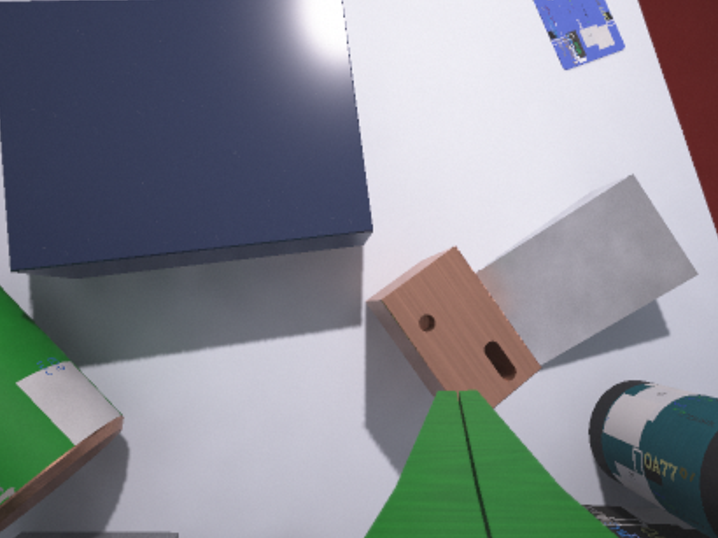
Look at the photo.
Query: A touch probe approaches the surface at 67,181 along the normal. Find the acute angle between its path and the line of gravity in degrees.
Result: approximately 0°
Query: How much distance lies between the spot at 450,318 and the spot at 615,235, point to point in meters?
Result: approximately 0.135m
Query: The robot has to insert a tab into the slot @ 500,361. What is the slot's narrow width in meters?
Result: approximately 0.008m
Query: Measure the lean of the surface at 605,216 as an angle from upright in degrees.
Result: approximately 69°
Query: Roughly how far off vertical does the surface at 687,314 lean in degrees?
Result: approximately 90°
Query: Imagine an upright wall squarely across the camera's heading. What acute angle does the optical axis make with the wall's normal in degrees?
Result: approximately 84°
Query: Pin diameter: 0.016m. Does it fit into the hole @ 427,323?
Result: nope
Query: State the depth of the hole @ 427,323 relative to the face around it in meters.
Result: approximately 0.012m
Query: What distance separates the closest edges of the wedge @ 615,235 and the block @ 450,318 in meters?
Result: approximately 0.011m
